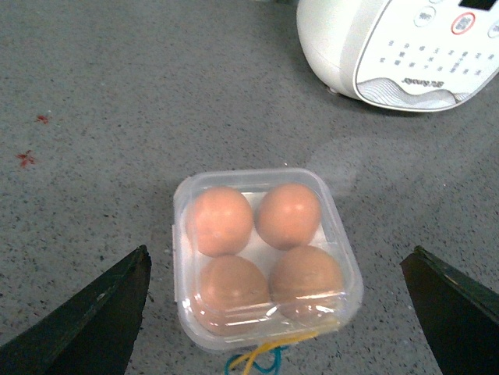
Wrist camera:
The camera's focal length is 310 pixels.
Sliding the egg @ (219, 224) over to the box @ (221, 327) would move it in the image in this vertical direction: down.
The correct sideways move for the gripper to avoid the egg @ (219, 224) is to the right.
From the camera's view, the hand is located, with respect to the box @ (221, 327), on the right.
